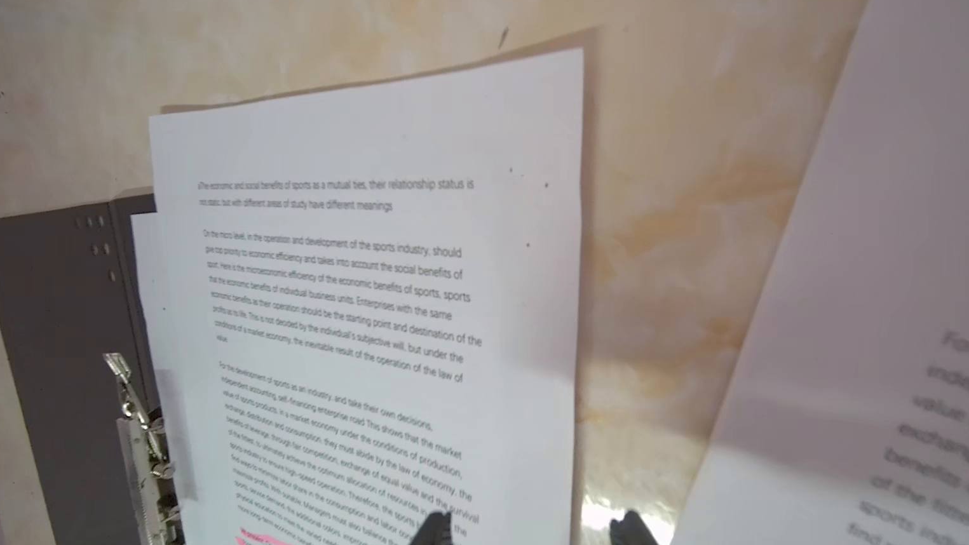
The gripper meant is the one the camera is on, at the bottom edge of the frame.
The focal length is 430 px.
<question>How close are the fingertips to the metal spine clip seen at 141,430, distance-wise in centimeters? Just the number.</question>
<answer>22.9</answer>
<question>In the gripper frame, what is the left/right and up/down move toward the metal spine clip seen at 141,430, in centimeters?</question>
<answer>left 19.3, down 6.7</answer>
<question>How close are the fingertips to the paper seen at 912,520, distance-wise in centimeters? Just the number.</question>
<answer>8.3</answer>
